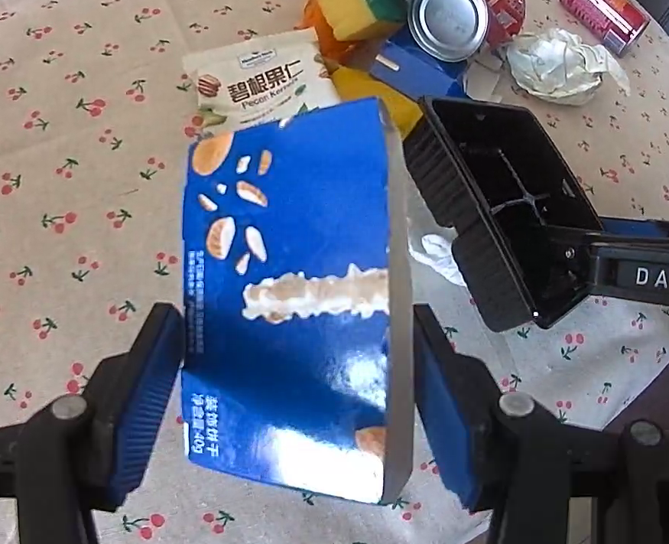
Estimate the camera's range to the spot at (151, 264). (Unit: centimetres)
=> The depth of the spot at (151, 264) is 20.8 centimetres.
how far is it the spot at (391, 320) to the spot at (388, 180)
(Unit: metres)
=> The estimated distance from the spot at (388, 180) to the spot at (391, 320) is 0.029 metres.
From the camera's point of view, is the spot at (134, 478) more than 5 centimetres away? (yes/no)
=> Yes
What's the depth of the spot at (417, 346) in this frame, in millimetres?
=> The camera is separated from the spot at (417, 346) by 103 millimetres.
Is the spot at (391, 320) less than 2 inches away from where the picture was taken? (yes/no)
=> No
